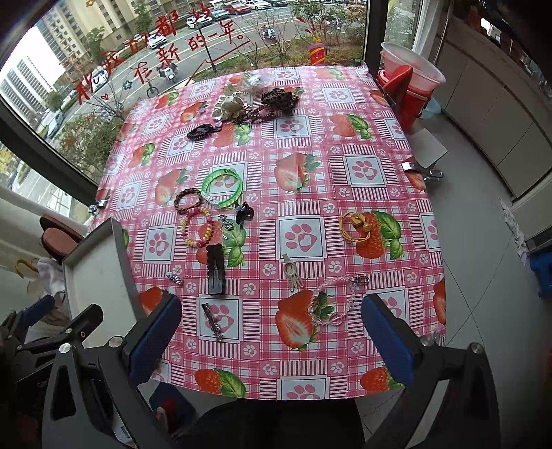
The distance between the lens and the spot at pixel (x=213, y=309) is thirty-one centimetres.
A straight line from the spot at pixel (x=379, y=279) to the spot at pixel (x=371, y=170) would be twenty centimetres long.
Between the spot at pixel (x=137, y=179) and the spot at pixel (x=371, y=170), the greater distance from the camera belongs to the spot at pixel (x=137, y=179).
